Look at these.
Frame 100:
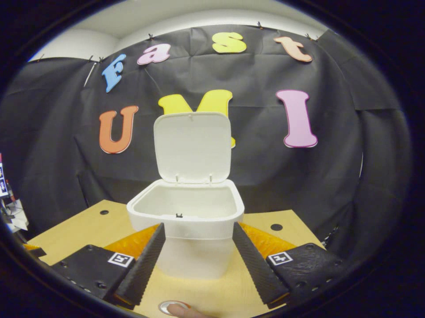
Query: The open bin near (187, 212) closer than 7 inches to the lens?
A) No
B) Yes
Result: A
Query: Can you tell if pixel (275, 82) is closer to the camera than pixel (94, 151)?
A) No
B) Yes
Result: B
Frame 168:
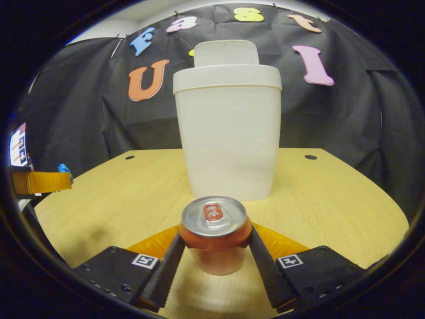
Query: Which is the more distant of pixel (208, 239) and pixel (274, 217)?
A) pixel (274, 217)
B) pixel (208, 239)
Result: A
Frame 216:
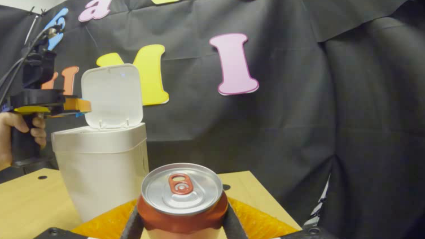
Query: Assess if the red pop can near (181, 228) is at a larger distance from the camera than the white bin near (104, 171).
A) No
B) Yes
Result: A
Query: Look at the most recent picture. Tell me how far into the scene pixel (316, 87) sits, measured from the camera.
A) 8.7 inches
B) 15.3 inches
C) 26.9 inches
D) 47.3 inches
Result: C
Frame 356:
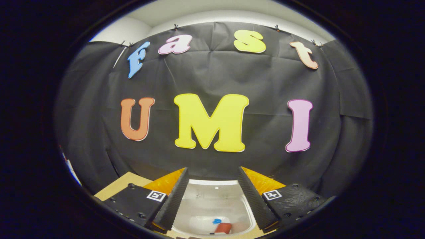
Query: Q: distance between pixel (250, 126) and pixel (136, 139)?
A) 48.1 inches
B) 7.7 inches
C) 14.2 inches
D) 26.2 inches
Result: D
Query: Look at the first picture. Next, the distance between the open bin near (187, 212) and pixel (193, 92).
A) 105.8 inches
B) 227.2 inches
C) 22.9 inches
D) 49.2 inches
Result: C
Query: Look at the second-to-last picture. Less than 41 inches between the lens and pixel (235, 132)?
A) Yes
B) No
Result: A
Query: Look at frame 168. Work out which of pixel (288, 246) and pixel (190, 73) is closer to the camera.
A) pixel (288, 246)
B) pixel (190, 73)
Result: A
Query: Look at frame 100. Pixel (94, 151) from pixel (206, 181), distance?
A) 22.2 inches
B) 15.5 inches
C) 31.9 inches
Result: C
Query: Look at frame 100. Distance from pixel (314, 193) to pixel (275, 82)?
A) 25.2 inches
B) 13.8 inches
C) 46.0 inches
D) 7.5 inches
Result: A
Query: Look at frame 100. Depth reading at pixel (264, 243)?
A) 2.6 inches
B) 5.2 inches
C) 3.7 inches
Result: C
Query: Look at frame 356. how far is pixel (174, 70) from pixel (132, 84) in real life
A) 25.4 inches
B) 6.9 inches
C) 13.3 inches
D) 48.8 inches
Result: C
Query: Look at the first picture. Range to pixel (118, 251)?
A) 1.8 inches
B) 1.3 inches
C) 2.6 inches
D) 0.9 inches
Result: C
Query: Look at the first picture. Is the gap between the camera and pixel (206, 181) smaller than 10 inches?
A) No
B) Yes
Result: A
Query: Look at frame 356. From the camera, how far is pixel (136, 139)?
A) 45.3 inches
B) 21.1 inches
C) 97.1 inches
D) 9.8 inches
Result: B
